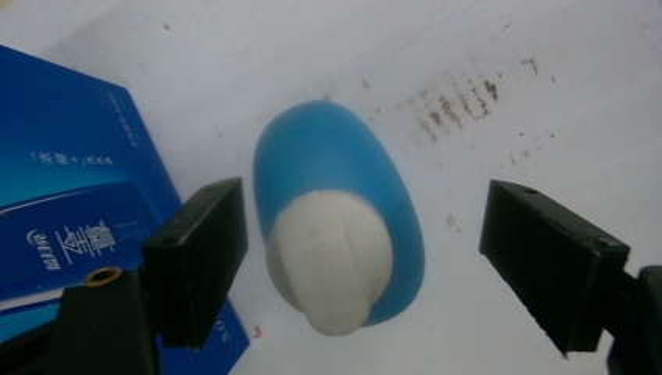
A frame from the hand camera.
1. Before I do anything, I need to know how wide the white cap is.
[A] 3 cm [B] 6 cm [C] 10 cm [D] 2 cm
[A] 3 cm
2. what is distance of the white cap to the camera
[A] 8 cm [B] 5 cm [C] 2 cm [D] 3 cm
[A] 8 cm
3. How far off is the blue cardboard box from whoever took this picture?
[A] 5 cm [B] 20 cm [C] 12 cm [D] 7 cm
[B] 20 cm
